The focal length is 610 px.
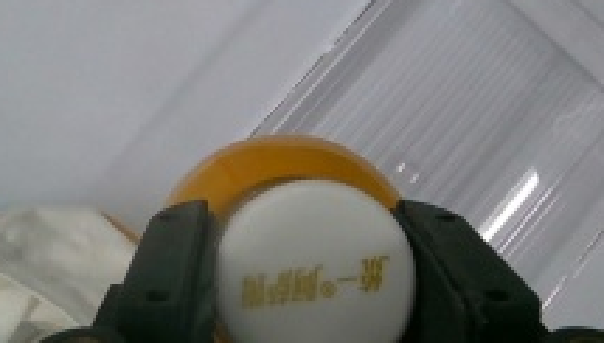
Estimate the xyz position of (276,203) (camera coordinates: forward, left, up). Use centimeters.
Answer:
(9.0, 0.4, -0.5)

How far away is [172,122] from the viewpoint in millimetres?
345

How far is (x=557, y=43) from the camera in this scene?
0.39 m

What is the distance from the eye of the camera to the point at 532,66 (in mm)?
386

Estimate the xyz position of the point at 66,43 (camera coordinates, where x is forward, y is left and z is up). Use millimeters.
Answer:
(340, 134, 73)

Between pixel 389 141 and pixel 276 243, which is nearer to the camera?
pixel 276 243

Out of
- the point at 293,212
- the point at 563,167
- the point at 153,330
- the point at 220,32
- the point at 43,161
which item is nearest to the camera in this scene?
the point at 153,330

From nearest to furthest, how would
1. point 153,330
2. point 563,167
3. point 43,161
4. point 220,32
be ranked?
point 153,330, point 43,161, point 220,32, point 563,167

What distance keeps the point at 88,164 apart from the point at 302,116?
0.408ft

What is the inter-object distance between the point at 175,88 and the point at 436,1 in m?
0.17

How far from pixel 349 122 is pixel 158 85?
0.11m

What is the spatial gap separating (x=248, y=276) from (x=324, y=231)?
0.01m

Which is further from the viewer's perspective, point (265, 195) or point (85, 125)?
point (85, 125)

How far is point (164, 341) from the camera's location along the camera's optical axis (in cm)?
7.0

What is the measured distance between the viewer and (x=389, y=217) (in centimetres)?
9.3

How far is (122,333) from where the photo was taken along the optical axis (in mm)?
70

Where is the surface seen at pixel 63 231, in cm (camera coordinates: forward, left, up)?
(25.2, 10.3, -2.6)

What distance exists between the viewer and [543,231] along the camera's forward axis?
375 millimetres

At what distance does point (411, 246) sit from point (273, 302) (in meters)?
0.02

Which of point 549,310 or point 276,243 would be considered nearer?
point 276,243

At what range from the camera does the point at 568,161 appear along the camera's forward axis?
1.255 feet

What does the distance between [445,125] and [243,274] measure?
30.1cm

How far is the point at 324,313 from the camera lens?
0.290ft
